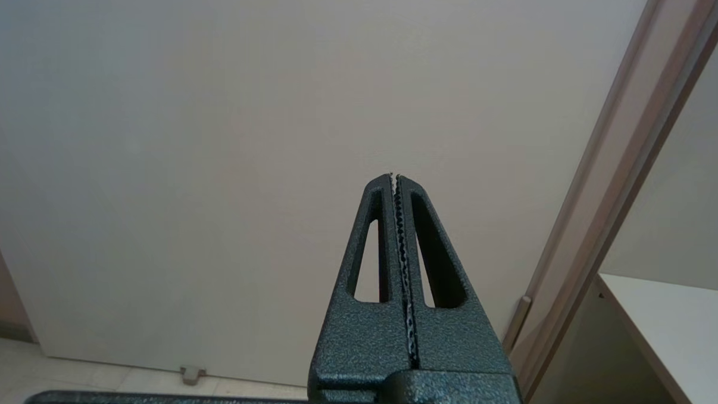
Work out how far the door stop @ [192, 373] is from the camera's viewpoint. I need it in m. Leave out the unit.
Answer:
0.760
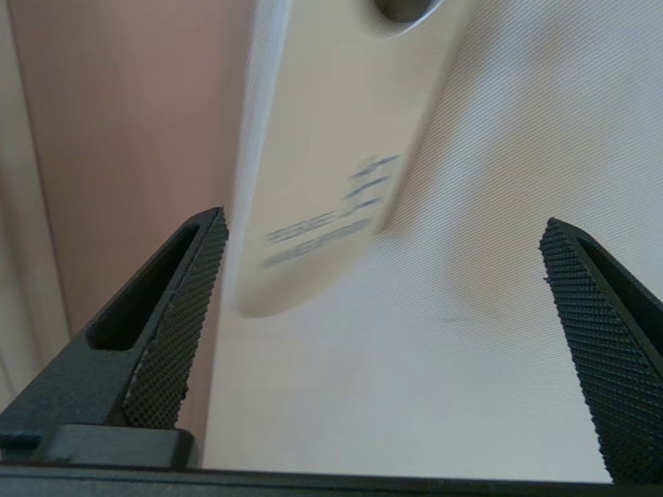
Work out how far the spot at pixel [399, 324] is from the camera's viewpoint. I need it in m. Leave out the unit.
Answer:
0.249
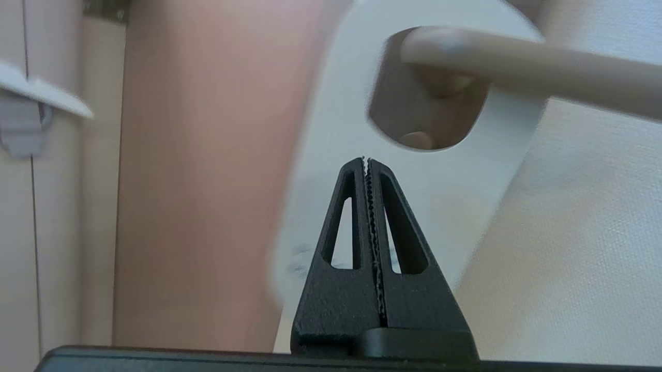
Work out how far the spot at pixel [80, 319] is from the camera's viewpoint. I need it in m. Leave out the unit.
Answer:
0.462
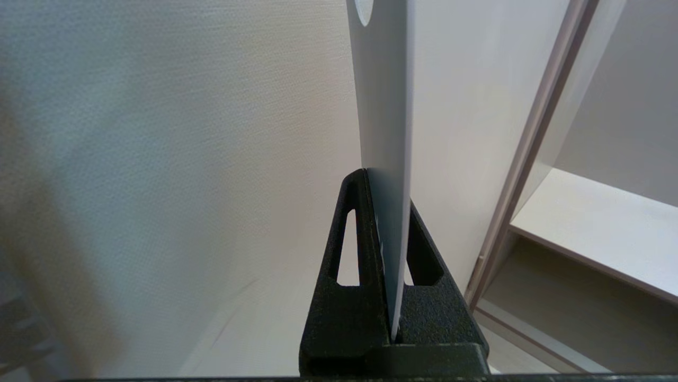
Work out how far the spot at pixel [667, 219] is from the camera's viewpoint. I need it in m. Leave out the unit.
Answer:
0.915
